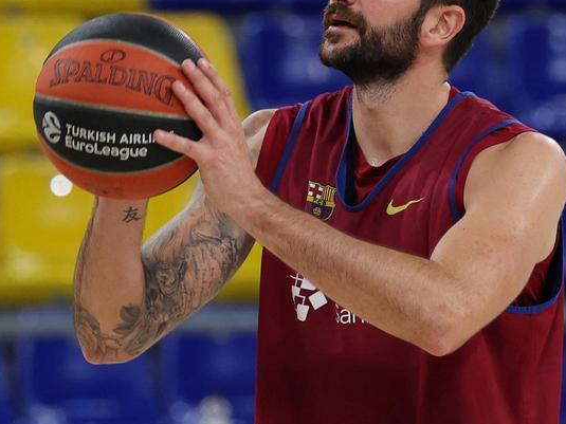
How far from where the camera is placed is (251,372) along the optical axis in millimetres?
15215

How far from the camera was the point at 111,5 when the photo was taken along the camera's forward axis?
18200 mm

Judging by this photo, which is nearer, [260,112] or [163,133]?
[163,133]

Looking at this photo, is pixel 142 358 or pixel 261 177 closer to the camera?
pixel 261 177

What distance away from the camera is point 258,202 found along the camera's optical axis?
5684 millimetres

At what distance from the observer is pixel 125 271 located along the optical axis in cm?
627

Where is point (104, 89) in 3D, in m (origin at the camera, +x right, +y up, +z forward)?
(-0.29, 0.20, 5.88)

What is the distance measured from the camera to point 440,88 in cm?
636

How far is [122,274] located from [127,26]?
0.50 meters

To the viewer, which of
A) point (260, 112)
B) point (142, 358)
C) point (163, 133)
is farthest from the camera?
point (142, 358)

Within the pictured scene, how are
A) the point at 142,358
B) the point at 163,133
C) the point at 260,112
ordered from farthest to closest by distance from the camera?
1. the point at 142,358
2. the point at 260,112
3. the point at 163,133

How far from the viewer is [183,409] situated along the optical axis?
15.2m

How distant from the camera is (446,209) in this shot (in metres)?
6.03

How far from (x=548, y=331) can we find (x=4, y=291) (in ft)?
31.1

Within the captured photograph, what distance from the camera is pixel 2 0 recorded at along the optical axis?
18101mm

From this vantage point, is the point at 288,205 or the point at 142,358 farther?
the point at 142,358

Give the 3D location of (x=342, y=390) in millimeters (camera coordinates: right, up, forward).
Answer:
(99, -298, 6031)

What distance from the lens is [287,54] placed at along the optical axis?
60.5ft

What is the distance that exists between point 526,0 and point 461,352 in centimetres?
1364

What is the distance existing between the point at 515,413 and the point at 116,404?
9.14 metres

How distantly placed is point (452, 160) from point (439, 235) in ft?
0.54

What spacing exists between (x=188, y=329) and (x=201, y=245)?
764 cm

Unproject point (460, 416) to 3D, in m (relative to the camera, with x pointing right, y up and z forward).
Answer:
(0.29, -0.33, 5.90)
